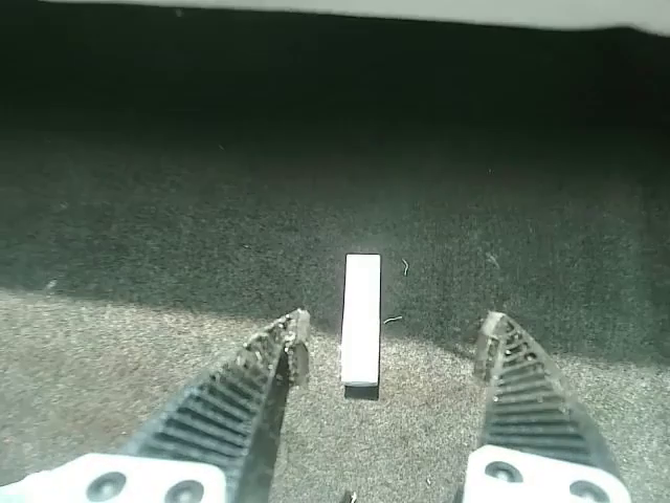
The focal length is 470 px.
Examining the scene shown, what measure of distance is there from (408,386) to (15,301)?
0.671ft

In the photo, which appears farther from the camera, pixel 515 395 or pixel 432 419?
pixel 432 419

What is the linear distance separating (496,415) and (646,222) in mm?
202

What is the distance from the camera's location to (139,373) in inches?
8.94

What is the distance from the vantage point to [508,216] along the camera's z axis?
248 millimetres

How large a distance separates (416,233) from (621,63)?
0.17m

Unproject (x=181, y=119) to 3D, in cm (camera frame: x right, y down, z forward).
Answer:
(-9.8, -7.8, 28.2)

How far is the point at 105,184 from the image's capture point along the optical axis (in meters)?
0.27

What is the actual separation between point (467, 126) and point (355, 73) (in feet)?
0.25

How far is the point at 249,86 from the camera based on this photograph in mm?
288

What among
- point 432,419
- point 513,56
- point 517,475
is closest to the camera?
point 517,475

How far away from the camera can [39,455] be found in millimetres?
216

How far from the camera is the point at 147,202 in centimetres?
26.2

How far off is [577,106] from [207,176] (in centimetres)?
21.4

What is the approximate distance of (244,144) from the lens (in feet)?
0.90

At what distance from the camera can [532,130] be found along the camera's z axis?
26.6cm

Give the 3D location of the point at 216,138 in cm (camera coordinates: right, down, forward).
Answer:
(-7.6, -6.6, 27.6)

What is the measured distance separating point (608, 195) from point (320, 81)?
17.4cm

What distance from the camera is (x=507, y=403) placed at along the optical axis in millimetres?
94

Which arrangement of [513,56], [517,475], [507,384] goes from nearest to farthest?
[517,475] → [507,384] → [513,56]

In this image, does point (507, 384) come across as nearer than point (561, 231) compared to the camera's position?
Yes

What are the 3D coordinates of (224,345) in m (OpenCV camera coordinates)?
(-0.059, 0.045, 0.230)

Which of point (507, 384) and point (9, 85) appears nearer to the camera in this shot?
point (507, 384)
